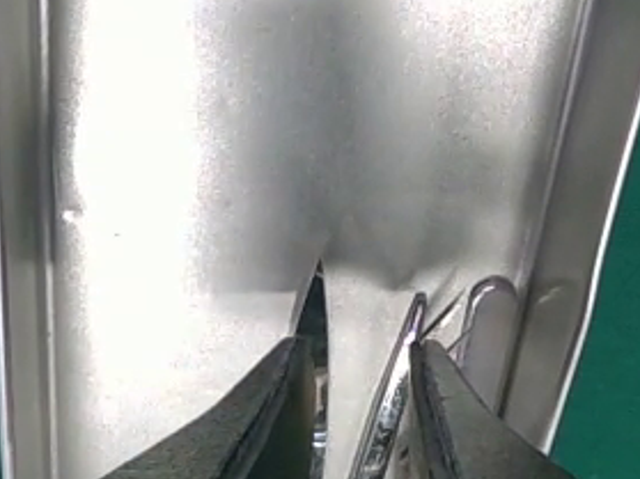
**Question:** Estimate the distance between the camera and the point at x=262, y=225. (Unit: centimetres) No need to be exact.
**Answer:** 16 centimeters

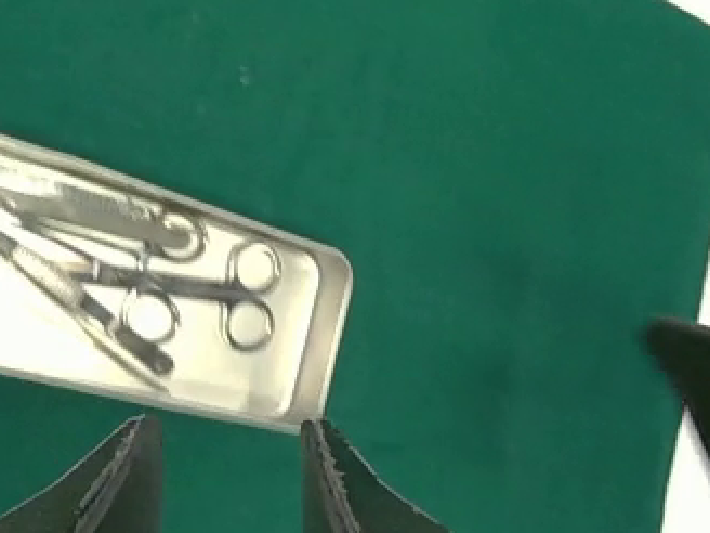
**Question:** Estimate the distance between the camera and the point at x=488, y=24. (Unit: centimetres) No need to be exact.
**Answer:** 50 centimeters

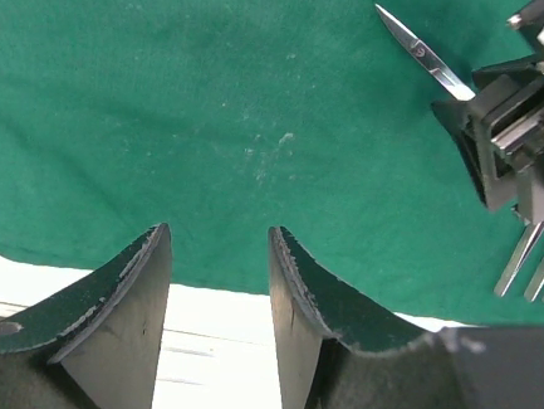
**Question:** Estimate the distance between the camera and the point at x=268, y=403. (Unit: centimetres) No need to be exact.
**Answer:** 42 centimeters

